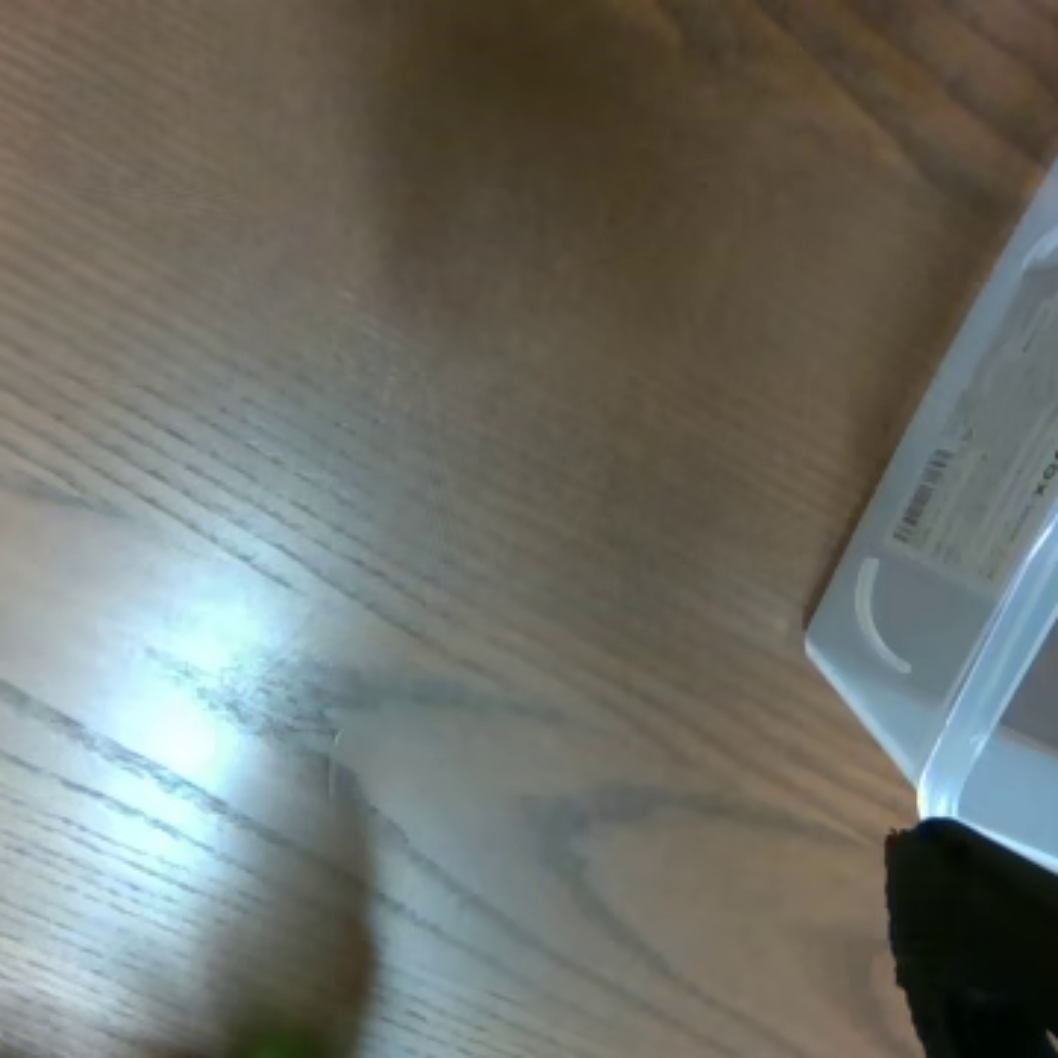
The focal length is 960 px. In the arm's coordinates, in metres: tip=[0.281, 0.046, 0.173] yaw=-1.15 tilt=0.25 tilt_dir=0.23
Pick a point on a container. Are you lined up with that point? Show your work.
Container: at (997, 612)
Where the gripper would land: (400, 513)
Error right in the image ≈ 0.118 m
Error up in the image ≈ -0.003 m
Image right, in the arm's axes = (cos(yaw), sin(yaw)) = (cos(-1.15), sin(-1.15)) = (0.408, -0.913)
Image up, in the arm's axes = (-sin(yaw), cos(yaw)) = (0.913, 0.408)
Move = error right × image right + error up × image up = 0.118 × (0.408, -0.913) + (-0.003) × (0.913, 0.408) = (0.045, -0.109) m
New position = tip + move = (0.281, 0.046) + (0.045, -0.109) = (0.326, -0.063) m
Distance to move = √(0.045² + (-0.109)²) = 0.118 m
Lined up (within 0.02 m)? 0.118 ≥ 0.02, so no
